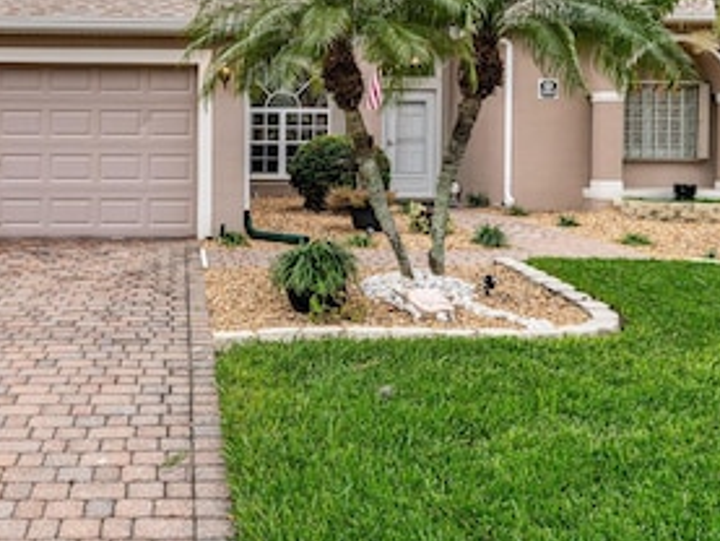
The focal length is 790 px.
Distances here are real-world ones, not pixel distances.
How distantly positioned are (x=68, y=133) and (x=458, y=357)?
21.9 feet

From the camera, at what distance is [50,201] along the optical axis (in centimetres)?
1011

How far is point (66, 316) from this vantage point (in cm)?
643

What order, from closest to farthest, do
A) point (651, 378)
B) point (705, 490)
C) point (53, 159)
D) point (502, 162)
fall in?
point (705, 490) → point (651, 378) → point (53, 159) → point (502, 162)

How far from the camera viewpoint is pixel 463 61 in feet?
23.5

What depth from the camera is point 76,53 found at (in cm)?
970

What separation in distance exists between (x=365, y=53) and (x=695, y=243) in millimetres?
6608

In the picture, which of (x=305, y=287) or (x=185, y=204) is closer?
(x=305, y=287)

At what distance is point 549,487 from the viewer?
12.6 ft

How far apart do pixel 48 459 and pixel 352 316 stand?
3.22 m

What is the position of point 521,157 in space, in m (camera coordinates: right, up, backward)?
(2.67, 2.01, -14.39)

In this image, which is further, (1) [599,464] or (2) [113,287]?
(2) [113,287]

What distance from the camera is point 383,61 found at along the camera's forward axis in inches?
268

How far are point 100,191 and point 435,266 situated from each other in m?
4.99

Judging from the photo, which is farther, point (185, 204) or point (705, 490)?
point (185, 204)

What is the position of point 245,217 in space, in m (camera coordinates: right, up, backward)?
(-1.55, 0.72, -10.57)

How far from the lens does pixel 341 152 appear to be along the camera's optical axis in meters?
12.8

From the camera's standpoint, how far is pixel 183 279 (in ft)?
26.3

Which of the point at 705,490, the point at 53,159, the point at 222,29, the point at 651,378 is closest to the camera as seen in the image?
the point at 705,490

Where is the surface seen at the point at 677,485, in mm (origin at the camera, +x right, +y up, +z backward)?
(1325, -903, -4002)

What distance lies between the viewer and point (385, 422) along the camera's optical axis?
14.6ft

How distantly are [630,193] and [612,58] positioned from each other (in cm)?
748

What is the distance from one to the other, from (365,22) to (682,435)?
380 cm
